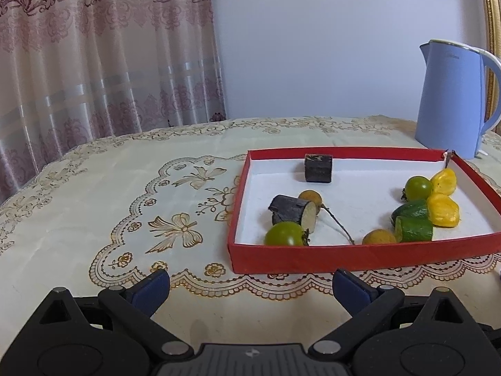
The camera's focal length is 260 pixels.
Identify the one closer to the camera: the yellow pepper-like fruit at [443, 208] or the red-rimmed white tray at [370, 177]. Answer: That's the yellow pepper-like fruit.
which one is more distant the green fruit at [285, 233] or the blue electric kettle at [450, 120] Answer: The blue electric kettle, by depth.
